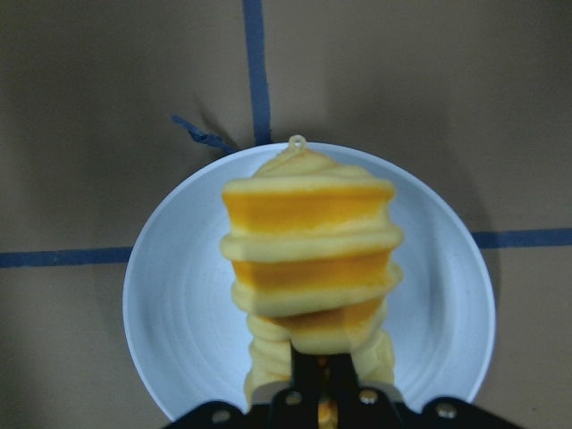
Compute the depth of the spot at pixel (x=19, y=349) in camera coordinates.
Maybe 281 mm.
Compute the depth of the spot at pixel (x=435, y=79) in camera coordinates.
Maybe 214 mm.
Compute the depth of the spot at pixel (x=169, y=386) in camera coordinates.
Maybe 249 mm.
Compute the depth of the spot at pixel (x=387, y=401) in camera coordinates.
Maybe 111 mm.
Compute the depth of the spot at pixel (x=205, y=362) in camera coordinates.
Maybe 260 mm.
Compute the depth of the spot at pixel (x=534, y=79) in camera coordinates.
Maybe 209 mm.
